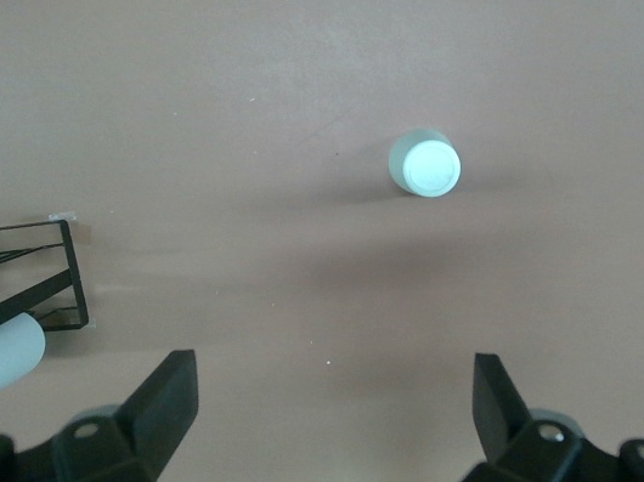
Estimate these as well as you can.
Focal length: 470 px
Prompt: After going 15 centimetres forward, am I still short of the light blue cup near column 423, row 158?
Response: Yes.

Prompt: The gripper needs to line up with the light blue cup near column 423, row 158; what side-to-side move does that take? A rough figure will do. Spell it out.
Response: Six centimetres to the right.

